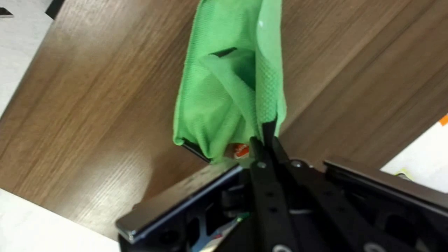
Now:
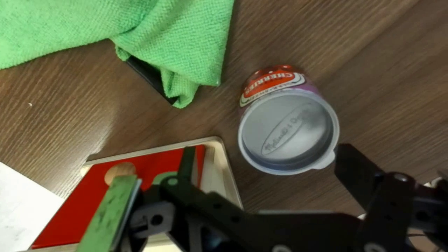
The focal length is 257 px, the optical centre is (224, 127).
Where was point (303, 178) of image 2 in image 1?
hidden
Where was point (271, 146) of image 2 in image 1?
hidden
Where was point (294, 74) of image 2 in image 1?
hidden
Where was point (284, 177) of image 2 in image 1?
hidden
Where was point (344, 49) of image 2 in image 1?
[292, 121]
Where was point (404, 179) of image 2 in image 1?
on the gripper
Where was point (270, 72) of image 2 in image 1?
hidden
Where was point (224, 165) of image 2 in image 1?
hidden
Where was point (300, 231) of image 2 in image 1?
on the gripper
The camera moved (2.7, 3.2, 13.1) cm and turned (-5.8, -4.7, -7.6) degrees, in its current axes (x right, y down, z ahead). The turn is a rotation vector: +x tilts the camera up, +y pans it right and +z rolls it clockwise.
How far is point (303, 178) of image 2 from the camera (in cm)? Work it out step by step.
Same point in image 1: hidden, so can't triangulate
Depth by eye ≈ 26.4 cm
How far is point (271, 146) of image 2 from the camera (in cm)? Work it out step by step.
Same point in image 1: hidden, so can't triangulate
Depth by eye ≈ 18.7 cm
